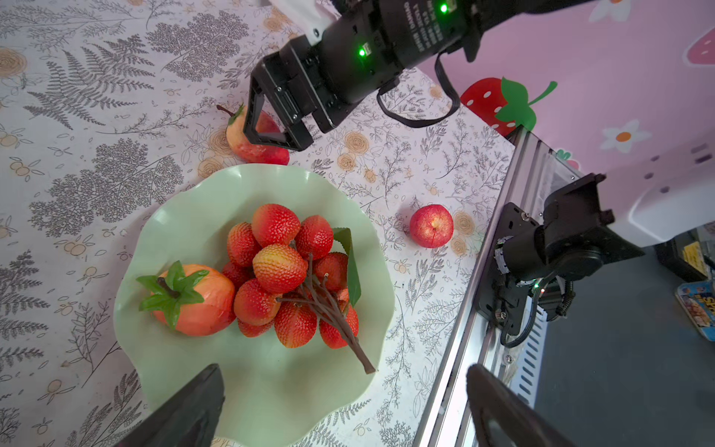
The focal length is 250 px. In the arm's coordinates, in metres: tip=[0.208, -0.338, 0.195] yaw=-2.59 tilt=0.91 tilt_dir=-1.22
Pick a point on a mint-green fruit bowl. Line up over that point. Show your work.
Mint-green fruit bowl: at (185, 216)
Spot straight below the gripper: (302, 361)
Error right in the picture ≈ -0.113 m
Error up in the picture ≈ 0.110 m
Picture right, in the arm's axes = (cos(yaw), sin(yaw)) = (cos(-2.59), sin(-2.59)) = (-0.852, -0.524)
Picture up, in the arm's axes = (-sin(yaw), cos(yaw)) = (0.524, -0.852)
Move = error right × picture right + error up × picture up = -0.113 × (-0.852, -0.524) + 0.110 × (0.524, -0.852) = (0.154, -0.035) m
New position = tip + move = (0.208, -0.338) + (0.154, -0.035) = (0.362, -0.373) m
Length of the move = √(0.154² + (-0.035)²) = 0.158 m
Already lined up (within 0.02 m)? 0.158 ≥ 0.02, so no
